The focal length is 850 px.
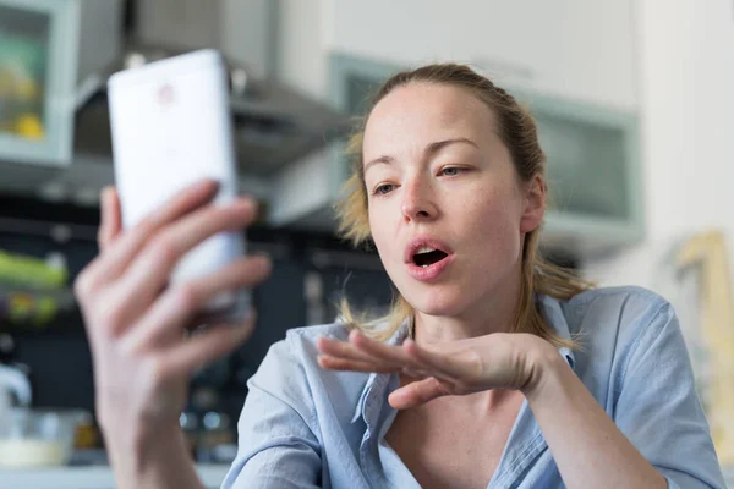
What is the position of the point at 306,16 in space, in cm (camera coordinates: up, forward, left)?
(69, 254, 18)

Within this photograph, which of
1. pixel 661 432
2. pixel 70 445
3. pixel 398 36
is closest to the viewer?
pixel 661 432

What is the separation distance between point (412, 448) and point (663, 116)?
2271 mm

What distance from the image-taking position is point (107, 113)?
7.51 feet

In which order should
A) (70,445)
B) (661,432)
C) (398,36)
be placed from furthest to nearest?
(398,36) → (70,445) → (661,432)

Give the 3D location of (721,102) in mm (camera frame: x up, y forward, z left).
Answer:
(464, 2756, -1152)

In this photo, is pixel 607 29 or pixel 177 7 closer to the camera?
pixel 177 7

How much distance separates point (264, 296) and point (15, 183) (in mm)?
799

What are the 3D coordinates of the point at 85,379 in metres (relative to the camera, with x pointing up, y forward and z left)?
(-0.38, 2.41, 0.80)

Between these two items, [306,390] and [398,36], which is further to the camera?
[398,36]

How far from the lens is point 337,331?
113cm

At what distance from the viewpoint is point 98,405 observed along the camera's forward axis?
23.3 inches

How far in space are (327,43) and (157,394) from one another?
2033mm

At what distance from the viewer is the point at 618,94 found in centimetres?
304

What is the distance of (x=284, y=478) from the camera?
922 mm

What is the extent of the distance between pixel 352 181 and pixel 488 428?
44 cm

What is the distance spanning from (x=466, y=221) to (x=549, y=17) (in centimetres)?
210

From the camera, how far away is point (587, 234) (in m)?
2.85

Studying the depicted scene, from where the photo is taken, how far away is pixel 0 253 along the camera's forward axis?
2266 millimetres

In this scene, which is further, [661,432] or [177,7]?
[177,7]

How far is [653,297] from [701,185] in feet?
6.14

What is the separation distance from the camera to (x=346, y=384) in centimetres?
107

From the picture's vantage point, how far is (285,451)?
96 cm
